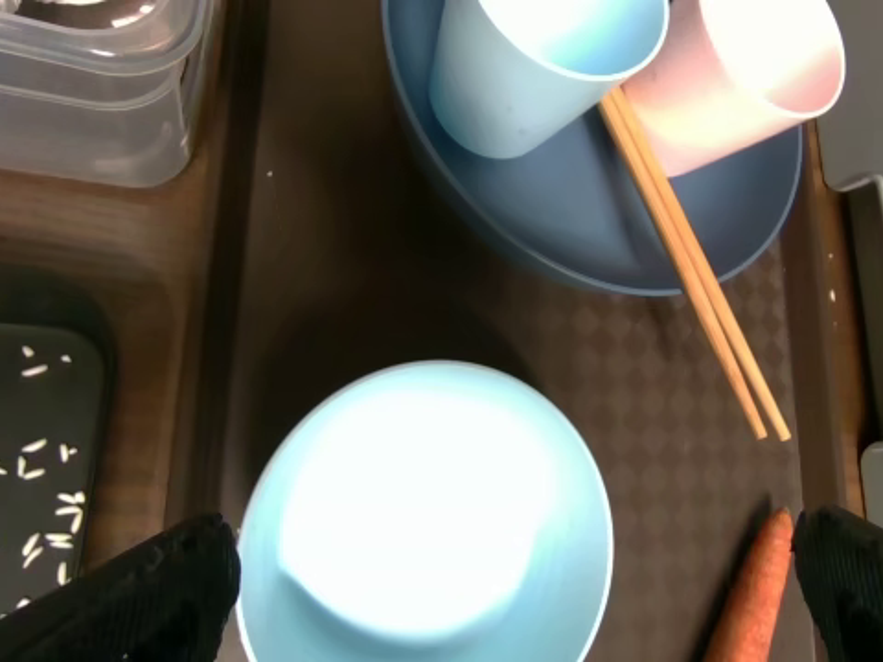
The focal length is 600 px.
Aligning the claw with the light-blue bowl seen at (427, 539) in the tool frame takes 3.1 centimetres to the left and 9.6 centimetres down.
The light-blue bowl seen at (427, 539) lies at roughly 22.3 centimetres from the camera.
